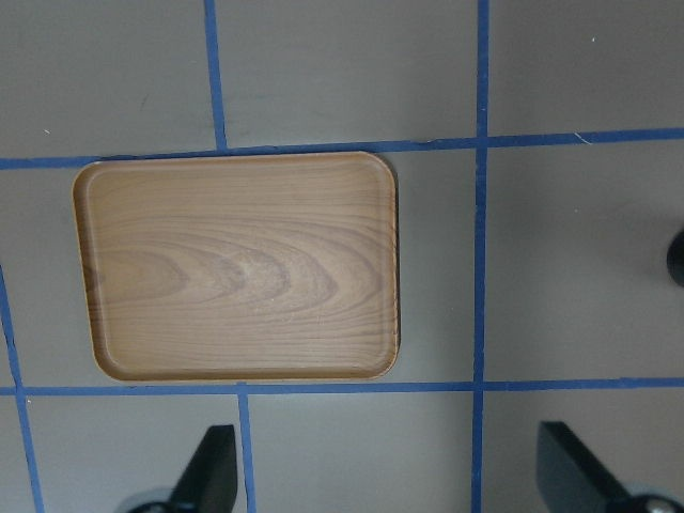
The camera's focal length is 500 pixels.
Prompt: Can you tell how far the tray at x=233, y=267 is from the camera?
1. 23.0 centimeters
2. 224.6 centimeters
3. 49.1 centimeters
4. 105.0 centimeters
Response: 3

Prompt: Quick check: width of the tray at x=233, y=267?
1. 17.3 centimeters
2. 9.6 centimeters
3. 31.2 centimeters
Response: 3

